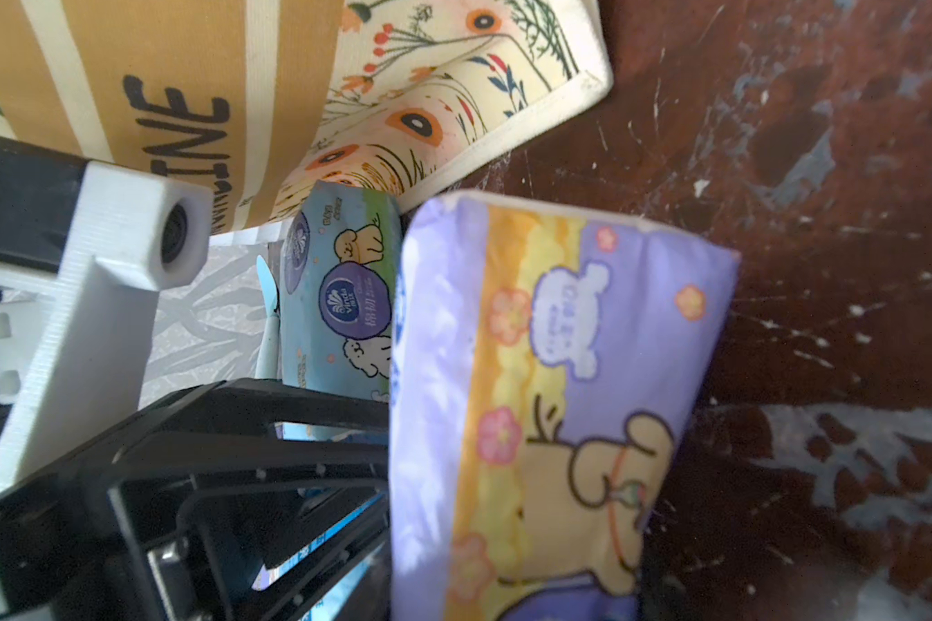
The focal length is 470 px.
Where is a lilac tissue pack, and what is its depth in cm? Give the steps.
Location: (560, 316)
Edges: (390, 437), (662, 481)
Size in the image = sqrt((662 - 390)**2 + (481 - 437)**2) = 276 px
Physical size ~ 4.2 cm
Depth = focal length * physical size / size in the image = 470 * 4.2 / 276 = 7.2 cm
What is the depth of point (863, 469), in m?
0.09
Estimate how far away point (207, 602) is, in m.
0.13
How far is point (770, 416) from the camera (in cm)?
10.9
